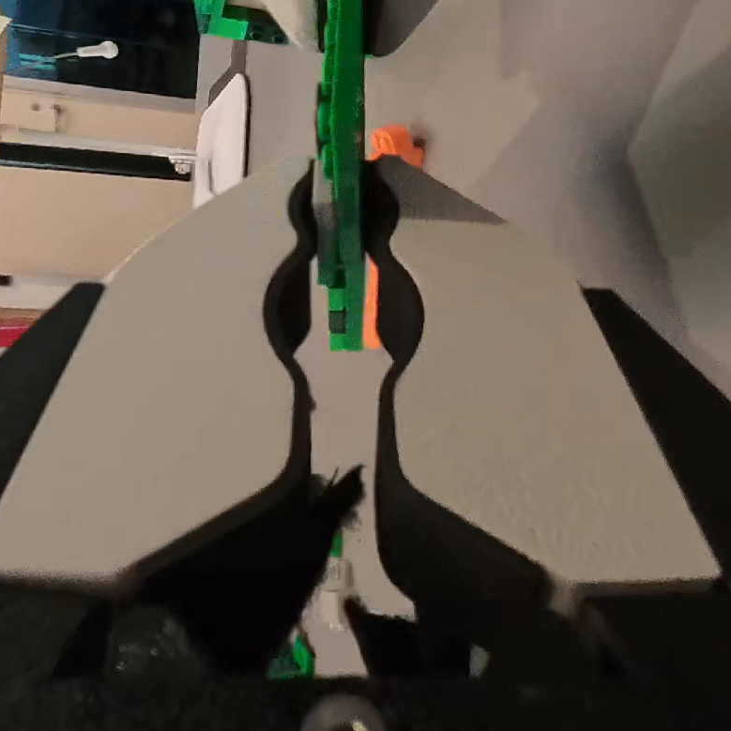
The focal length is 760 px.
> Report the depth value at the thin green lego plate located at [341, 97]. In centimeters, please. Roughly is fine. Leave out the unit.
10
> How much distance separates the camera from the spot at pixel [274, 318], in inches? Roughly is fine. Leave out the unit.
4
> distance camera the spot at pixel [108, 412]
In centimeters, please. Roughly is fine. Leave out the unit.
8
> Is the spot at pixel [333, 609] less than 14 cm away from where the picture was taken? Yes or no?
No.
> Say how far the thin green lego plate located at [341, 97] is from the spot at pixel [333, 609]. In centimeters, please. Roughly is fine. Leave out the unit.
23
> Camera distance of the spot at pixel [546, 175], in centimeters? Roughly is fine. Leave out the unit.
17
